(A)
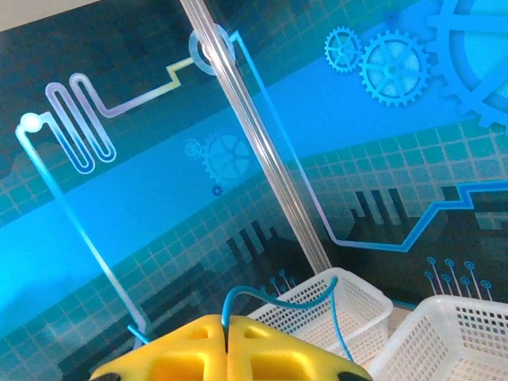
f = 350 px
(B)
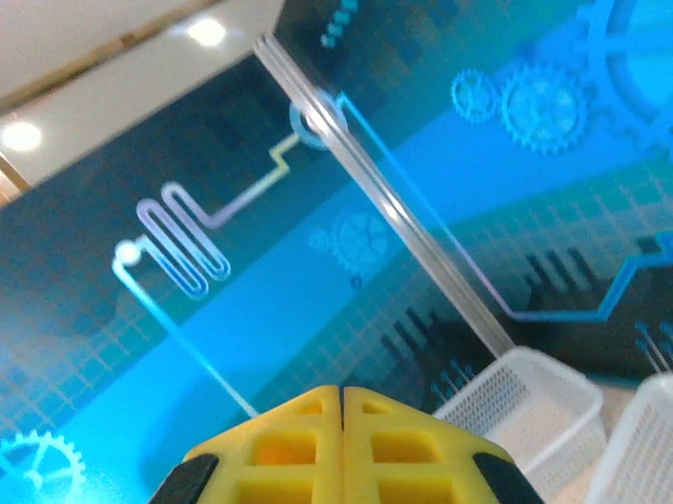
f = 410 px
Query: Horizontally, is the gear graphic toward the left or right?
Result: right
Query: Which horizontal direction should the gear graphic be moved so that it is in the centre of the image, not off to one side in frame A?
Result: left
